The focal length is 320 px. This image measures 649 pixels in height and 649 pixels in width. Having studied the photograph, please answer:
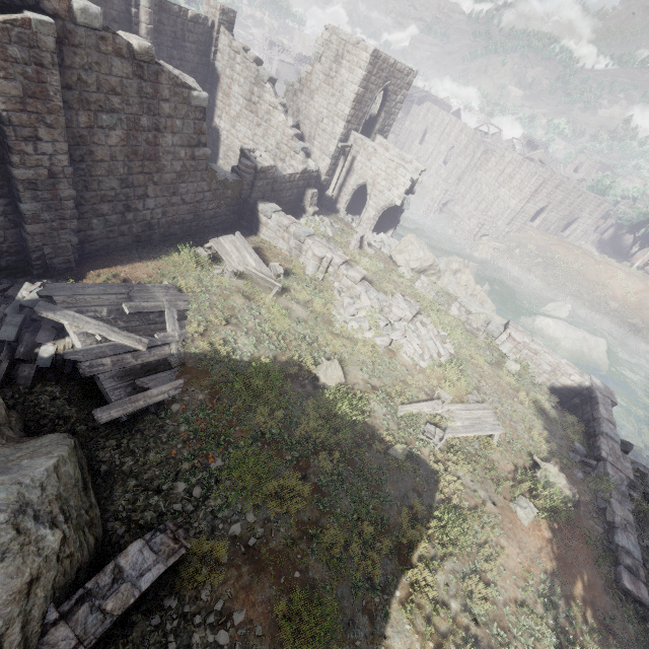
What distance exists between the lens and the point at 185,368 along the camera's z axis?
9648mm

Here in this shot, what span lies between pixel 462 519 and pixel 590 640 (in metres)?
3.43

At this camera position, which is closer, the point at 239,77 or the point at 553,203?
the point at 239,77

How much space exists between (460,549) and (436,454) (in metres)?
2.54

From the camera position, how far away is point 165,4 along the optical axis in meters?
16.8

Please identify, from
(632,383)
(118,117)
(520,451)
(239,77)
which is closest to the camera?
(118,117)

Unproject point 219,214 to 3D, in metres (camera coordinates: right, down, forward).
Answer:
(-5.14, -5.39, 15.90)

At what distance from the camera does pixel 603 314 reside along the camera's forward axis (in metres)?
34.3

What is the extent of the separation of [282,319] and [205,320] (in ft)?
9.33

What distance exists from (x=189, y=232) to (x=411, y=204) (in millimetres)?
39935

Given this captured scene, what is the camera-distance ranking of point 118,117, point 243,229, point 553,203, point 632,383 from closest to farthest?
point 118,117, point 243,229, point 632,383, point 553,203

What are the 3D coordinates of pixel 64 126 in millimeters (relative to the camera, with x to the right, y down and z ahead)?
(-6863, -5231, 8562)

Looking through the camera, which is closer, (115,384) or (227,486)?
(227,486)

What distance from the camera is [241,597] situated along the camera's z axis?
620cm

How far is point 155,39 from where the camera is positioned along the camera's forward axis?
17.2 metres

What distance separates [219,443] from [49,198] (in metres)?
8.54

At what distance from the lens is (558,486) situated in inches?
416

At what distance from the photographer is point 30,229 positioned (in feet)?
31.0

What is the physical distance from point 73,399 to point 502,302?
32.7 m

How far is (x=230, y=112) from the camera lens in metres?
21.1

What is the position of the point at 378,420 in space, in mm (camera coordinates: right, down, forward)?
(1771, 3128, 10594)

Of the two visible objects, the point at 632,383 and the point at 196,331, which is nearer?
the point at 196,331

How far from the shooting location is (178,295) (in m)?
11.6
